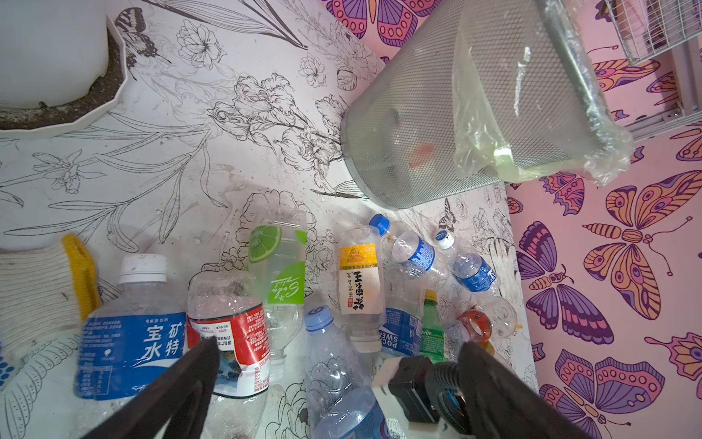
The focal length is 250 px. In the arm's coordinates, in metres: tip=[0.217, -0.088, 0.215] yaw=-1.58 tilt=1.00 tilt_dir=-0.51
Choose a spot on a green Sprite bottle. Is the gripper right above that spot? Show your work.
Green Sprite bottle: at (432, 328)
Where the gripper would land: (241, 334)
Error right in the picture ≈ 0.286 m
Error up in the picture ≈ -0.006 m, ignoring height (the point only appears above the landing spot because of the viewpoint)
Picture right, in the arm's axes = (cos(yaw), sin(yaw)) = (cos(-1.58), sin(-1.58)) = (-0.009, -1.000)
Picture up, in the arm's axes = (-sin(yaw), cos(yaw)) = (1.000, -0.009)
Move = error right × picture right + error up × picture up = 0.286 × (-0.009, -1.000) + (-0.006) × (1.000, -0.009) = (-0.009, -0.286) m
New position = tip + move = (0.217, -0.088) + (-0.009, -0.286) = (0.208, -0.374) m
Length of the move = √((-0.009)² + (-0.286)²) = 0.286 m
Lined up (within 0.02 m)? 0.286 ≥ 0.02, so no
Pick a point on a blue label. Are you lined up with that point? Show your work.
Blue label: at (400, 333)
Where the gripper would land: (241, 334)
Error right in the picture ≈ 0.209 m
Error up in the picture ≈ -0.009 m
Picture right, in the arm's axes = (cos(yaw), sin(yaw)) = (cos(-1.58), sin(-1.58)) = (-0.009, -1.000)
Picture up, in the arm's axes = (-sin(yaw), cos(yaw)) = (1.000, -0.009)
Move = error right × picture right + error up × picture up = 0.209 × (-0.009, -1.000) + (-0.009) × (1.000, -0.009) = (-0.011, -0.209) m
New position = tip + move = (0.217, -0.088) + (-0.011, -0.209) = (0.206, -0.297) m
Length of the move = √((-0.011)² + (-0.209)²) = 0.209 m
Lined up (within 0.02 m)? 0.209 ≥ 0.02, so no
